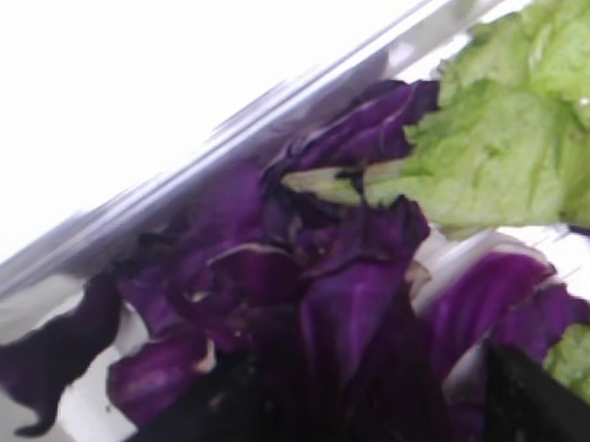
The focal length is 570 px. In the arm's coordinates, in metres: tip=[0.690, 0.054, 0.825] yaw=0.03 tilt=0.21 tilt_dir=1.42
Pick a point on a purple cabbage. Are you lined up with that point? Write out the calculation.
Purple cabbage: pixel (348, 283)
Where the gripper would land: (376, 388)
Offset right in the image ~ -0.005 m
Offset up in the image ~ 0.022 m
Image right, in the arm's axes = (cos(yaw), sin(yaw)) = (cos(0.03), sin(0.03)) = (1.000, 0.030)
Image up, in the arm's axes = (-sin(yaw), cos(yaw)) = (-0.030, 1.000)
Move = offset right * image right + offset up * image up = -0.005 * (1.000, 0.030) + 0.022 * (-0.030, 1.000) = (-0.006, 0.022) m
New position = tip + move = (0.690, 0.054) + (-0.006, 0.022) = (0.684, 0.076) m
Length of the move = sqrt((-0.006)**2 + 0.022**2) = 0.023 m
Lined up (within 0.02 m)? 0.023 >= 0.02, so no
